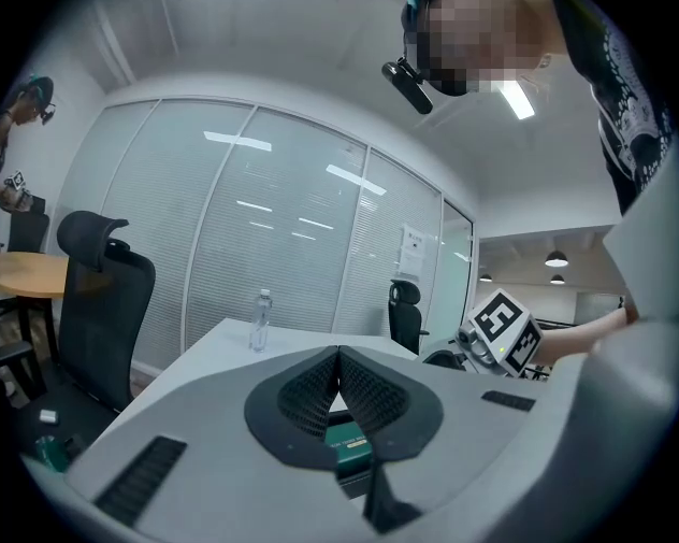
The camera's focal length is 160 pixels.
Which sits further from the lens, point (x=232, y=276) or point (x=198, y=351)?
point (x=232, y=276)
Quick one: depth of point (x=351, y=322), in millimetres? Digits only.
1265
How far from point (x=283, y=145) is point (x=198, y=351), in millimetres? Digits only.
1394
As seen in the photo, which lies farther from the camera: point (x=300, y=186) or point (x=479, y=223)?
point (x=479, y=223)
